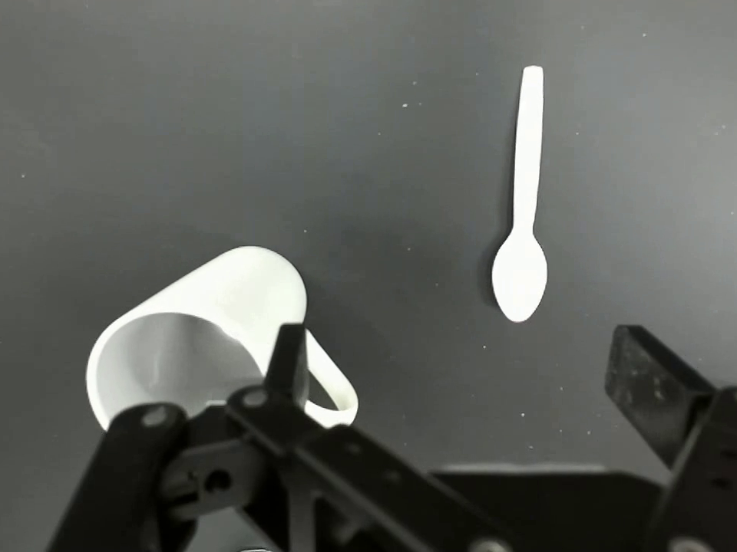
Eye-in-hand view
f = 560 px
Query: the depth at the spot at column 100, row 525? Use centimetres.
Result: 8.1cm
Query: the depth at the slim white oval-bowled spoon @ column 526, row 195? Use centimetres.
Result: 33.0cm
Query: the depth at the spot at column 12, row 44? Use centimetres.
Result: 33.0cm
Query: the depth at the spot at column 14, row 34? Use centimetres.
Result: 32.8cm
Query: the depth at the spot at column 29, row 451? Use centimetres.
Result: 42.4cm
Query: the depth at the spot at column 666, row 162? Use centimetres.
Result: 32.4cm
